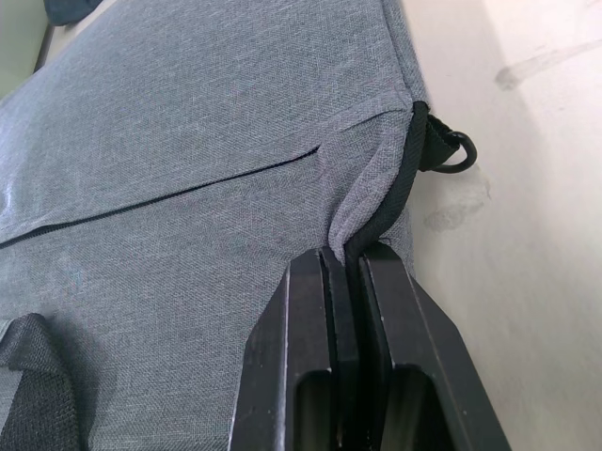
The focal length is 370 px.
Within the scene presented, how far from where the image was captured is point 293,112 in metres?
0.120

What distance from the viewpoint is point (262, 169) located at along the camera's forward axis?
0.119m

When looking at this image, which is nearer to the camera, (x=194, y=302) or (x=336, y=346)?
(x=336, y=346)

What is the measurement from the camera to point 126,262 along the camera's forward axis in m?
0.131

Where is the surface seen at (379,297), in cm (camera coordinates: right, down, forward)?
(1.4, 1.3, 6.6)

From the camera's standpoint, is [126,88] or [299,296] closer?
[299,296]

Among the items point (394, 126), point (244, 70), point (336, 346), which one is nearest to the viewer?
point (336, 346)

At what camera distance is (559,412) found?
8.9 cm

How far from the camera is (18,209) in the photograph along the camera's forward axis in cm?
18.0

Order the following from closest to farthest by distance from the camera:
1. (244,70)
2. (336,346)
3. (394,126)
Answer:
1. (336,346)
2. (394,126)
3. (244,70)

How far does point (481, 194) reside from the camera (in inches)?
4.43

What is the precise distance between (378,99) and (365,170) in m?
0.027

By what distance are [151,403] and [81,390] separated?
3.5cm

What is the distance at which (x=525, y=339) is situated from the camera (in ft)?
0.318

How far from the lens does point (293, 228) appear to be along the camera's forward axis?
0.349 ft

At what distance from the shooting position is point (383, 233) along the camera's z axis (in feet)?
0.286

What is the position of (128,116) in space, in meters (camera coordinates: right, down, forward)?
(-0.074, -0.047, 0.157)

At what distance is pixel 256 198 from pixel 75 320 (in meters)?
0.085

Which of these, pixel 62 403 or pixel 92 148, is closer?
pixel 62 403

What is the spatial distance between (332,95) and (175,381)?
9.6 centimetres

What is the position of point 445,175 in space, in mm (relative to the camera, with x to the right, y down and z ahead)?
(45, -16, 116)

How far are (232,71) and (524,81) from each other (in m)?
0.100

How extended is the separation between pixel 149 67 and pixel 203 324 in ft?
0.387
